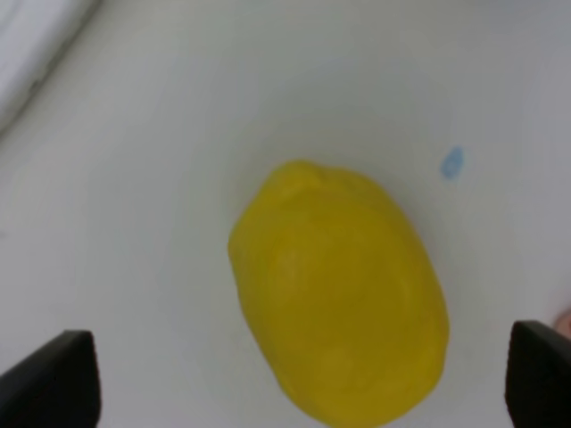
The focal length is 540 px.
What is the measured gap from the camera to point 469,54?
19.9 centimetres

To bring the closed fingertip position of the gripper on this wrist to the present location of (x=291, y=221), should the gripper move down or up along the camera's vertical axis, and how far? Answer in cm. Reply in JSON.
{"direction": "up", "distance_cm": 2.9}

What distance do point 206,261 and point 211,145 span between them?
0.145 feet

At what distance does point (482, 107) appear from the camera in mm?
207

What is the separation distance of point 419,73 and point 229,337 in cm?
12.4

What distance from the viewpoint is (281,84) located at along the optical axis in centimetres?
18.8

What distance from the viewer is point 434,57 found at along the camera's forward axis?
0.197 m

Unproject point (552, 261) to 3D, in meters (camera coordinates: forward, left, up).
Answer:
(0.235, -0.115, -0.019)

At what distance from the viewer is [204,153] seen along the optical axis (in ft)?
0.621

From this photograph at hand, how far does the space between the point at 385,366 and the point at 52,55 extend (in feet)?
0.466

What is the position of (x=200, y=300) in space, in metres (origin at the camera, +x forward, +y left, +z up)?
(0.208, 0.033, -0.032)

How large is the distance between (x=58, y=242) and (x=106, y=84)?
58mm

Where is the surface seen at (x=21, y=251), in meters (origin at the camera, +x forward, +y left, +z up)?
(0.188, 0.091, -0.012)

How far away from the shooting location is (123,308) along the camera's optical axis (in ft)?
0.663

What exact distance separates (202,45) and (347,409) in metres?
0.126

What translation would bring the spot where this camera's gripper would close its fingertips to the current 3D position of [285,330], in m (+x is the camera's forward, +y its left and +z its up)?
(0.041, 0.005, -0.003)

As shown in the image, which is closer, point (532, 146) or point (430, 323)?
point (430, 323)

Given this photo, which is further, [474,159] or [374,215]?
[474,159]

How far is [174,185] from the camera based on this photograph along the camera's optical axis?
19.1 cm

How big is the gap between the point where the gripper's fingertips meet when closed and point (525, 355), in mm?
45

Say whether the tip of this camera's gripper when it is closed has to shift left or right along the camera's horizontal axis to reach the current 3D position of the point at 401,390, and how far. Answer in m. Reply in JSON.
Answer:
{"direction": "right", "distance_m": 0.032}

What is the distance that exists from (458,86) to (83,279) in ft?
0.508

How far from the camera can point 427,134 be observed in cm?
20.5

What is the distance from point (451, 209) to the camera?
21.8 cm

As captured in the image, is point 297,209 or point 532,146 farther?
point 532,146
